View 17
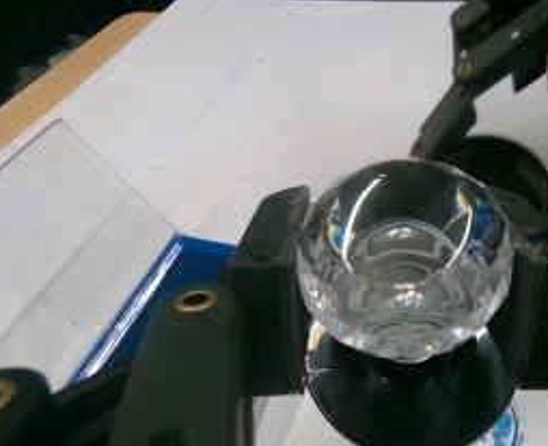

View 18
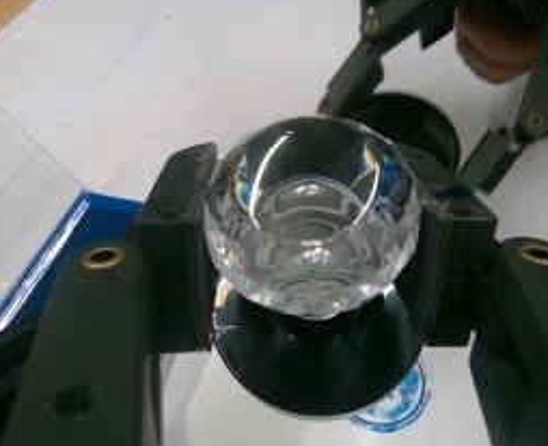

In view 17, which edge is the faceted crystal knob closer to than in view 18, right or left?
right
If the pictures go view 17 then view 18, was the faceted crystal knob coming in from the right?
yes
